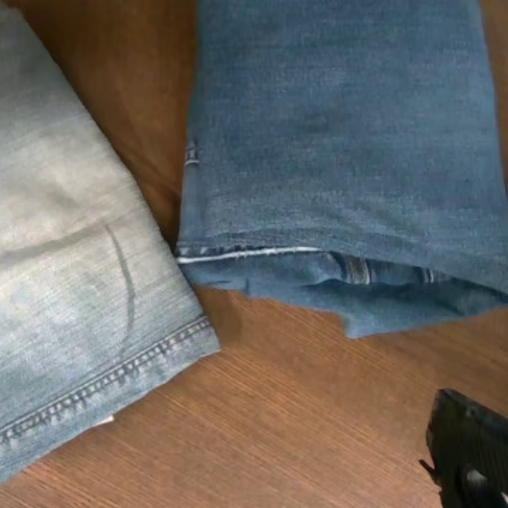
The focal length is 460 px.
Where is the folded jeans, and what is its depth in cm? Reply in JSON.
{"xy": [343, 141], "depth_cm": 24.9}
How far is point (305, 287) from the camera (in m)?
0.274
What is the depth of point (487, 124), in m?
0.266
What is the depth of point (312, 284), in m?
0.271
